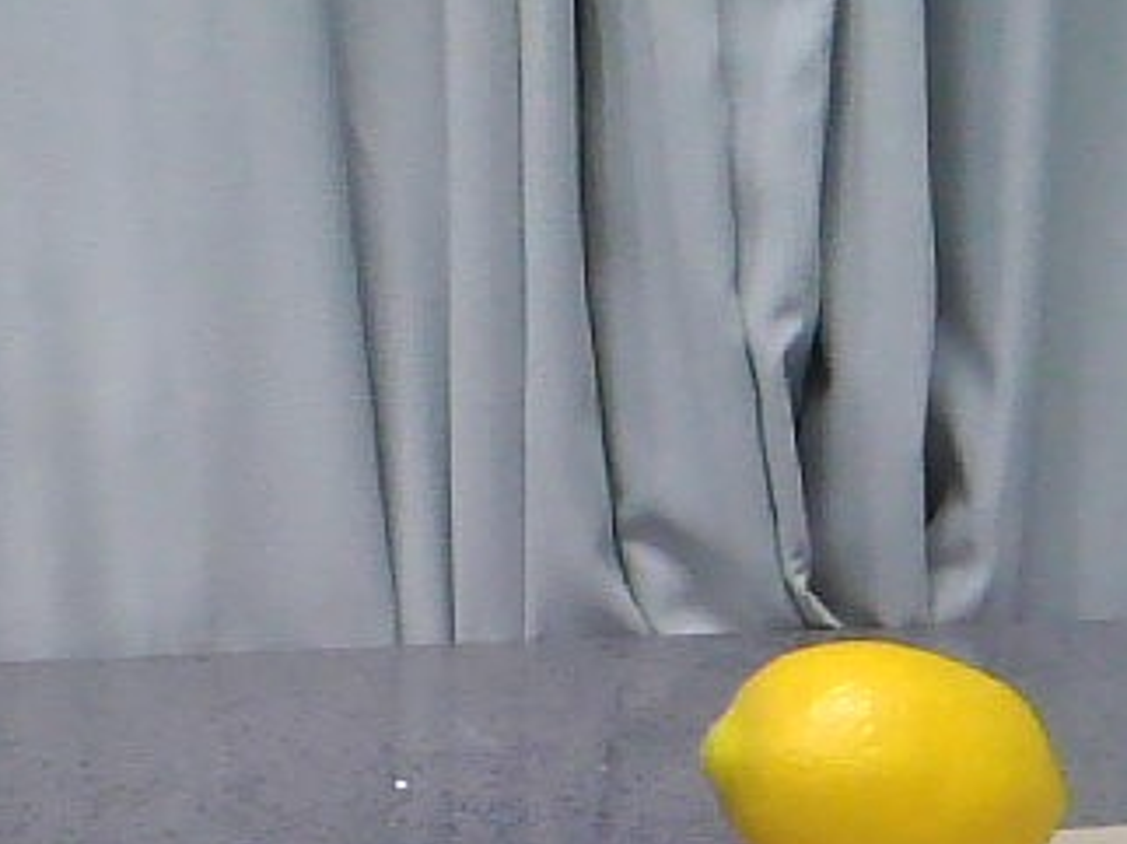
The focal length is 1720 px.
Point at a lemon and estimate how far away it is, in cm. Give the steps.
Location: (880, 768)
Endpoints: (721, 715), (1050, 835)
Size in the image = sqrt((1050 - 721)**2 + (835 - 715)**2) = 350 px
Physical size ~ 8.3 cm
Depth = focal length * physical size / size in the image = 1720 * 8.3 / 350 = 40.8 cm
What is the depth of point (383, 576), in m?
0.793
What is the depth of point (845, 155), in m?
0.753
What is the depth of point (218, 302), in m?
0.746
